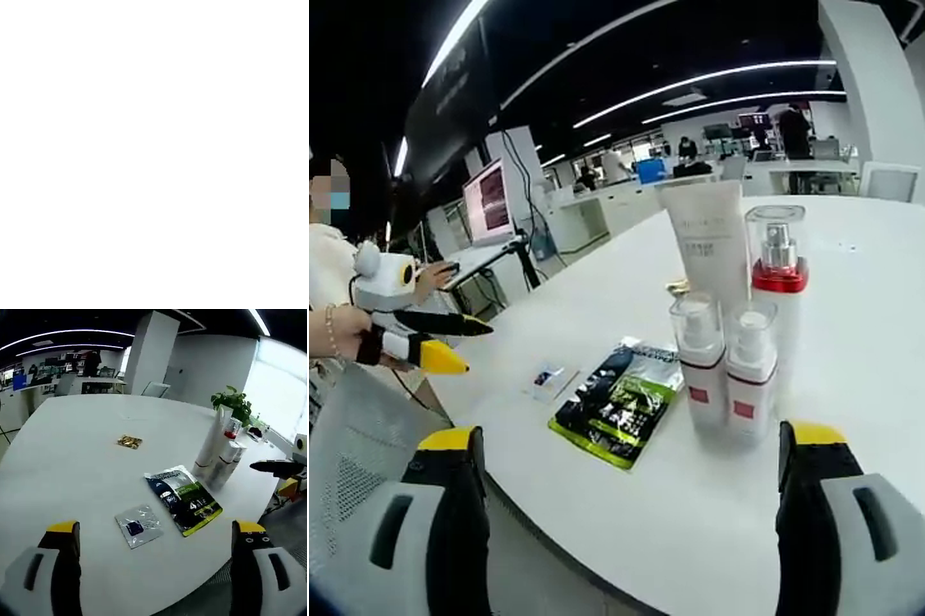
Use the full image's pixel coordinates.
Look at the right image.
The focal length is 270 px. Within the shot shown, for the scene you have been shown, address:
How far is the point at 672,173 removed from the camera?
2.602 meters

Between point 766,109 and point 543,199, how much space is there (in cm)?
446.5

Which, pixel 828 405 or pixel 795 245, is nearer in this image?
pixel 795 245

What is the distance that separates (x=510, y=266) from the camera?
83.75 inches

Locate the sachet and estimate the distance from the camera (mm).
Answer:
(549, 378), 346 mm

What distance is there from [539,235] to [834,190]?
4063 millimetres

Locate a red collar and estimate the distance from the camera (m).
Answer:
(778,276), 0.147 m

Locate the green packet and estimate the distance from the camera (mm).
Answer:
(619, 404), 267 mm

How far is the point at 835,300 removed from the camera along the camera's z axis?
11.03 inches

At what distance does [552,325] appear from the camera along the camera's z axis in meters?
0.485

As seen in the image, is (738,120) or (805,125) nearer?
(805,125)

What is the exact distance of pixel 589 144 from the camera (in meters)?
4.763

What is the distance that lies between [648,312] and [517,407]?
23.6cm

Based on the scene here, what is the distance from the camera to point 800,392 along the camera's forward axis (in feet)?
0.658

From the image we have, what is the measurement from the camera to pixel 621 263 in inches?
25.93

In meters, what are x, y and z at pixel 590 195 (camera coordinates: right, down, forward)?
(-0.336, -1.388, 3.152)

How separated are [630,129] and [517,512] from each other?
5886 mm

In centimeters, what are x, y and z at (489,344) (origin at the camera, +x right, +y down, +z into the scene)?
(-25.7, 7.3, 50.0)

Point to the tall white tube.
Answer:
[707, 251]

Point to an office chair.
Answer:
(358,481)

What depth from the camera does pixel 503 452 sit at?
0.252 metres
